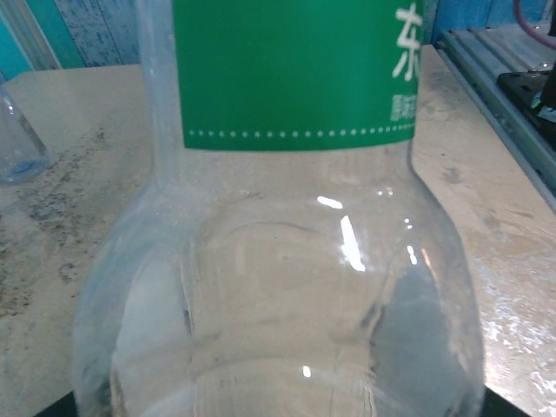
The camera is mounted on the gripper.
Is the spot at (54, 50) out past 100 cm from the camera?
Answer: no
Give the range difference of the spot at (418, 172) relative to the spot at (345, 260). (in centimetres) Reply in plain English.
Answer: Roughly 6.9 cm farther from the camera.
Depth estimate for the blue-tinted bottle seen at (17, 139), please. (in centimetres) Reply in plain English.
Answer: About 32.1 cm.
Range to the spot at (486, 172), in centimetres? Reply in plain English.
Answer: 28.4 cm.
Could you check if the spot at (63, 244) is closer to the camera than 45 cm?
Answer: yes
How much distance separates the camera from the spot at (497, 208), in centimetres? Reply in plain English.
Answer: It's 25.2 cm away.
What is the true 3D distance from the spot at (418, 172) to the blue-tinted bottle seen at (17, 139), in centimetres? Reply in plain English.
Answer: The distance is about 37.3 cm.
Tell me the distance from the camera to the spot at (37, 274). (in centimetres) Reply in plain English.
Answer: Around 24.7 cm.
